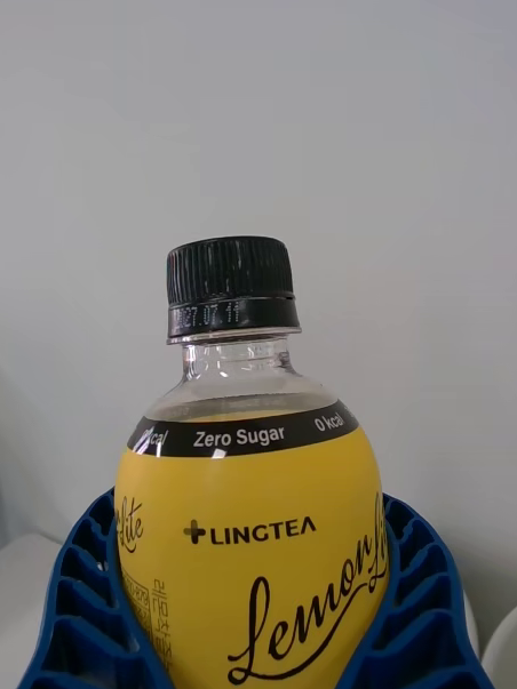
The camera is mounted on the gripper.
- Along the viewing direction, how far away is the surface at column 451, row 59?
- About 242 mm.
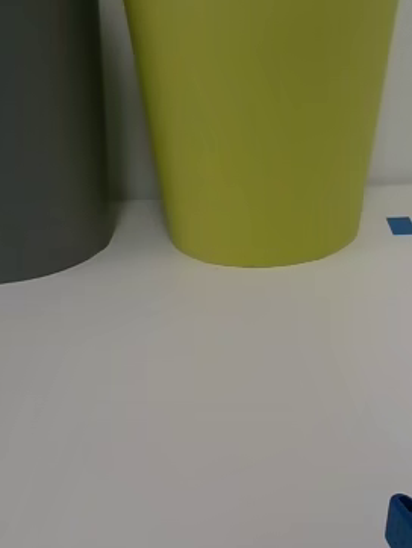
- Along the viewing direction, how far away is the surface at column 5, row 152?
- About 412 mm.
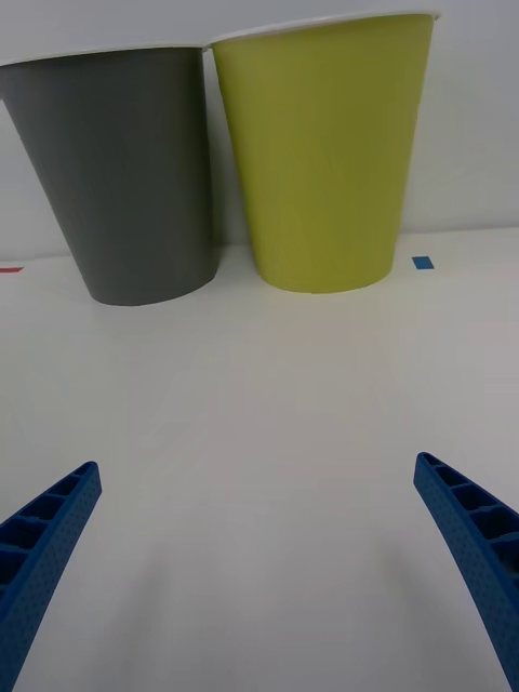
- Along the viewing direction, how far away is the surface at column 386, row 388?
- About 305 mm.
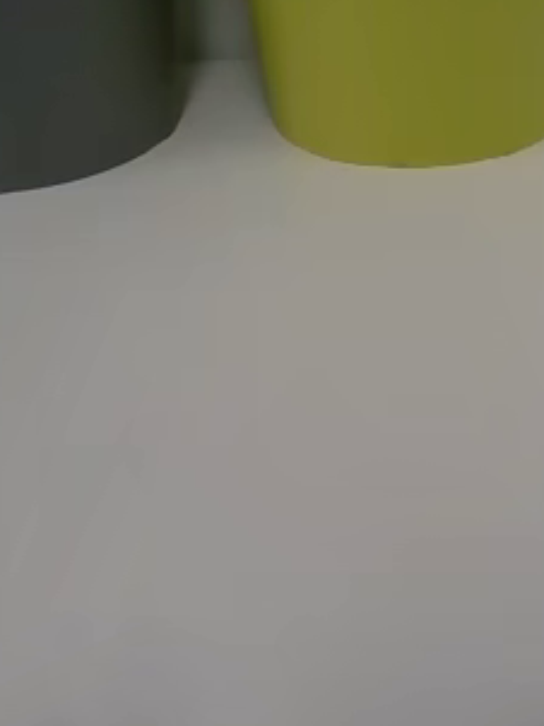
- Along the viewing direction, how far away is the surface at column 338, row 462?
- About 286 mm.
